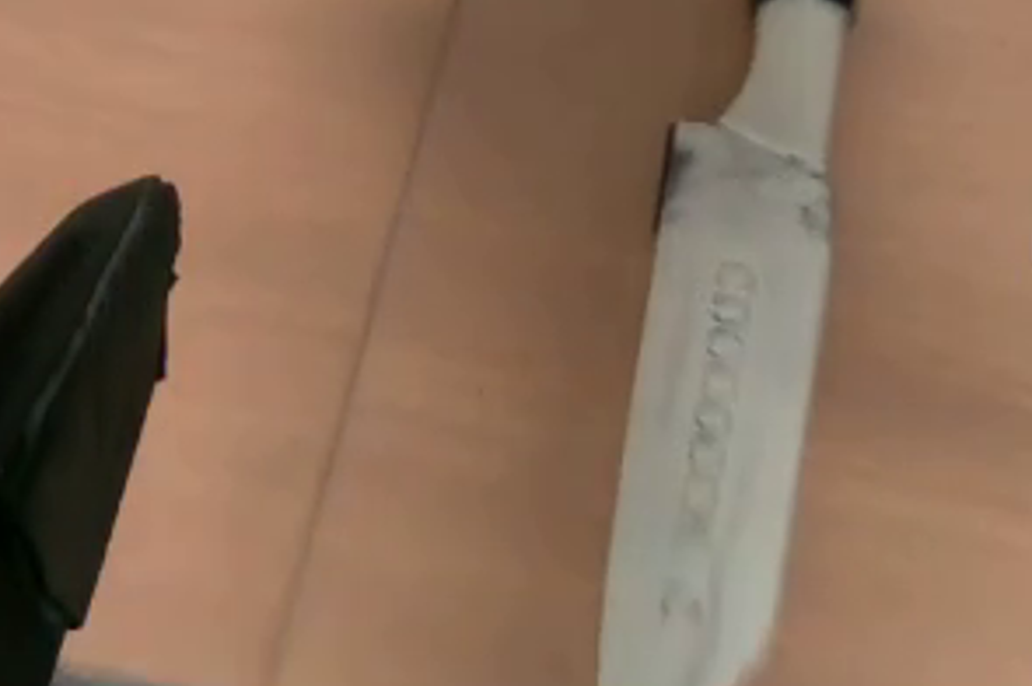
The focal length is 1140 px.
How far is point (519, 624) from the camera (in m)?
0.279
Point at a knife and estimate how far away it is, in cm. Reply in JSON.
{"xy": [743, 320], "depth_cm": 28.6}
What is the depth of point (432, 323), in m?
0.301
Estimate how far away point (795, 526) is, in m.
0.284
